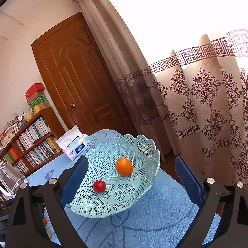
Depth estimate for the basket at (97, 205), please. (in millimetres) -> 185 mm
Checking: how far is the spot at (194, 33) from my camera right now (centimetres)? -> 25.5 cm
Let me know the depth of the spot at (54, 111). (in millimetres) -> 1288 mm
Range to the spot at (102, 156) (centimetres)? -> 30.8 cm
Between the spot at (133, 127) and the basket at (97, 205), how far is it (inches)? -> 50.3 in
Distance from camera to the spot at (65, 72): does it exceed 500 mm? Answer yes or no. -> yes
